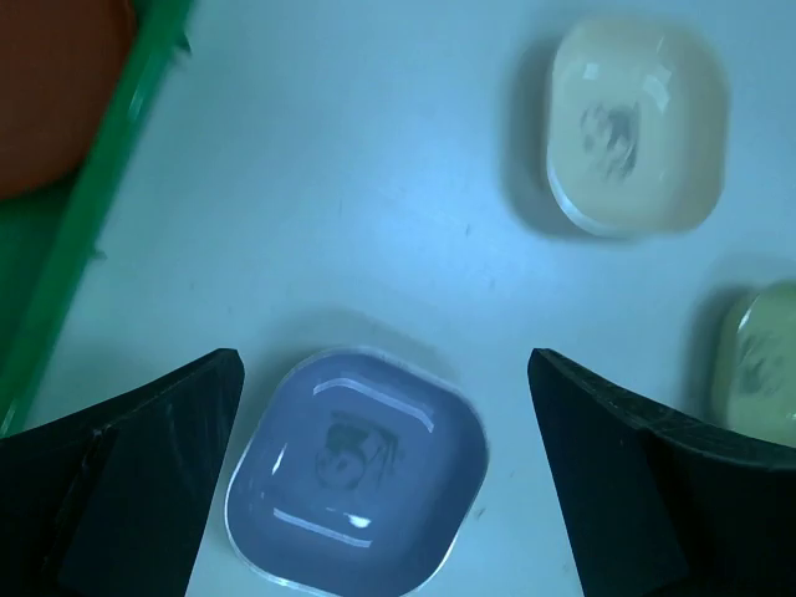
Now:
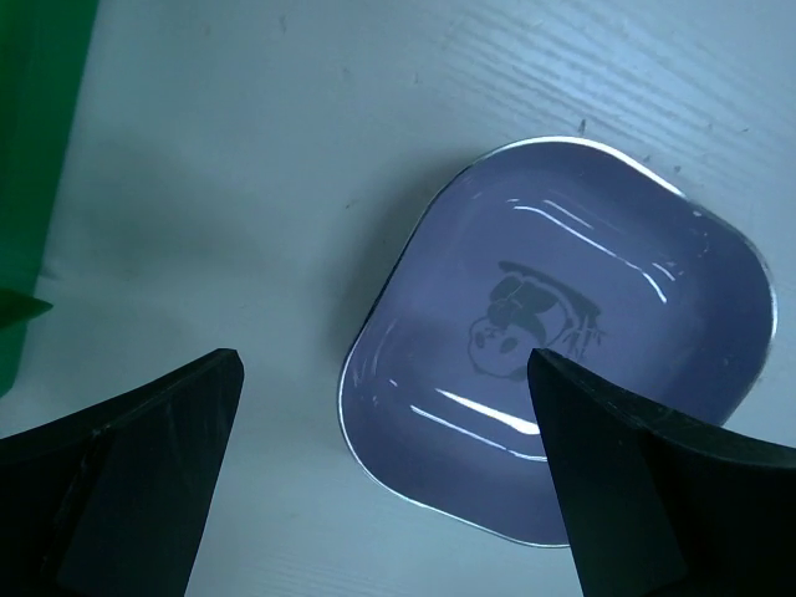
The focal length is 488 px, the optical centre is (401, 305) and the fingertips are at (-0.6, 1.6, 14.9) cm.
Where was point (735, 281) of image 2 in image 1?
[463, 422]
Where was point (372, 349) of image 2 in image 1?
[250, 469]
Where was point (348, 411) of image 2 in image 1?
[231, 513]
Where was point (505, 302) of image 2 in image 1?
[337, 437]
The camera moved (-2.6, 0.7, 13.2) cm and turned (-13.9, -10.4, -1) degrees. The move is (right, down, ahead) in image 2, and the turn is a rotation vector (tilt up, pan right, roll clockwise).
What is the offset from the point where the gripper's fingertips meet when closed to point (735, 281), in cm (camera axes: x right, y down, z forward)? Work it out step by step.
Match in image 1: (463, 422)
Lens distortion: small
Without the rotation = (463, 422) rotated by (13.9, 10.4, 1) degrees = (552, 305)
Disparity in x = 552 - 735 = -183 px
Pixels from centre = 552 - 401 = 151 px
Depth = (focal length * move right - pixels from centre * move ahead) / disparity = (488 * (-2.6) - 151 * 13.2) / (-183) = (-1268.8 - 1993.2) / (-183) = -3262 / (-183) = 17.8 cm
Right of the camera: about 12.4 cm
Down from the camera: about -0.9 cm
From the fingertips = (right, down, depth) - fingertips = (12.4, -0.9, 17.8) - (-0.6, 1.6, 14.9) = (13.0, -2.5, 2.9) cm
Between the fingers? no
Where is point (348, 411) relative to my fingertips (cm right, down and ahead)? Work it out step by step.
Match in image 1: (231, 513)
Lens distortion: small
Without the rotation = (231, 513) rotated by (13.9, 10.4, 1) degrees = (331, 376)
Disparity in y = 376 - 411 = -35 px
Pixels from centre = 376 - 305 = 71 px
Depth = (focal length * move down - pixels from centre * move ahead) / disparity = (488 * 0.7 - 71 * 13.2) / (-35) = (341.6 - 937.2) / (-35) = -595.6 / (-35) = 17.0 cm
Right of the camera = (x - centre x) * depth / focal length = (348 - 401) * 17.0 / 488 = -1.8 cm
Down from the camera = (y - centre y) * depth / focal length = (411 - 305) * 17.0 / 488 = 3.7 cm
From the fingertips = (right, down, depth) - fingertips = (-1.8, 3.7, 17.0) - (-0.6, 1.6, 14.9) = (-1.2, 2.1, 2.1) cm
Between the fingers? no
